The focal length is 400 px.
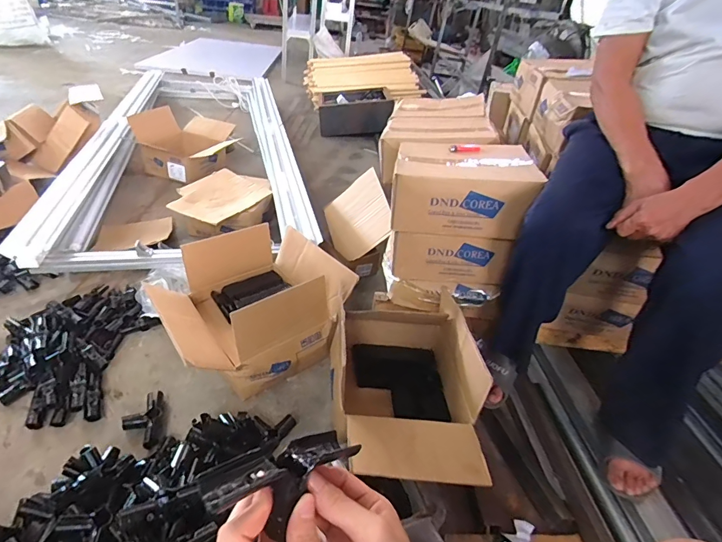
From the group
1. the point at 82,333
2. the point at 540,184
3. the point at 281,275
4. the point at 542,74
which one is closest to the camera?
the point at 540,184

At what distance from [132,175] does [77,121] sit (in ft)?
1.054

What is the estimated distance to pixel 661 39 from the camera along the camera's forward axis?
836 millimetres

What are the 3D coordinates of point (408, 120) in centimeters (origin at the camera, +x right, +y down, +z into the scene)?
(16.8, -54.7, 147.5)

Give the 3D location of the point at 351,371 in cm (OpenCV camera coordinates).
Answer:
(-3.0, 26.9, 107.1)

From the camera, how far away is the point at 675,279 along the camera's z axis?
839 mm

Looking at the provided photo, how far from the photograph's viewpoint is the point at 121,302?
115.3 centimetres

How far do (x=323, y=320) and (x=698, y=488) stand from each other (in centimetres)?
90.2

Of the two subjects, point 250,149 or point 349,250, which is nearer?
point 349,250

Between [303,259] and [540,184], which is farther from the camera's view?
[303,259]

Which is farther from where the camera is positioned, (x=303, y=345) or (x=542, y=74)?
(x=542, y=74)

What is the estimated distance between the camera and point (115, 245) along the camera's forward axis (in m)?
1.411

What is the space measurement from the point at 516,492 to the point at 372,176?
1.060 metres

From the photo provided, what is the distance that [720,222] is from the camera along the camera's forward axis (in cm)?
72.1

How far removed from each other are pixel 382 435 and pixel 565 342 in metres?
0.668

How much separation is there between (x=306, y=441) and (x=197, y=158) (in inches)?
77.03

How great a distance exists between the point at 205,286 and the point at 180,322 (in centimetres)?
25.6

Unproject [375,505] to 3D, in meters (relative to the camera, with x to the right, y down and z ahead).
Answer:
(0.010, 0.190, 0.326)

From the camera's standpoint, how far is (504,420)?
3.275 ft

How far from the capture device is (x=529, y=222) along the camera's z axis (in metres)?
0.801

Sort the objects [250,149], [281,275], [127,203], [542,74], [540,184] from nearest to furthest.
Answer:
1. [540,184]
2. [281,275]
3. [542,74]
4. [127,203]
5. [250,149]

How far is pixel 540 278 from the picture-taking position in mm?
908

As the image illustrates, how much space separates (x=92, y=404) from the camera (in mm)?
895
